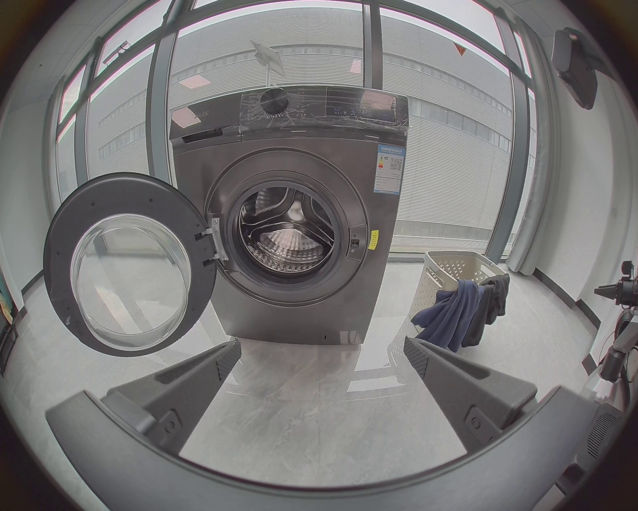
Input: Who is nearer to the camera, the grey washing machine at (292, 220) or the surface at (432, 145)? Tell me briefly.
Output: The grey washing machine at (292, 220) is closer to the camera.
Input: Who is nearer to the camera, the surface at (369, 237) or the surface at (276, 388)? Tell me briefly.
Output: The surface at (369, 237) is closer to the camera.
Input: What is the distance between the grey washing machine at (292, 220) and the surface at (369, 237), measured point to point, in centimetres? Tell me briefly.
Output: Roughly 39.2 centimetres in a straight line.
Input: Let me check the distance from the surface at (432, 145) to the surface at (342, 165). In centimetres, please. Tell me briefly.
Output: About 114.8 centimetres, straight-line.
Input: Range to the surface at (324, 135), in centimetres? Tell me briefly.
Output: The surface at (324, 135) sits about 32.6 centimetres away.
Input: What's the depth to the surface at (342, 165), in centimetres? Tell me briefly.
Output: Somewhere near 35.9 centimetres.
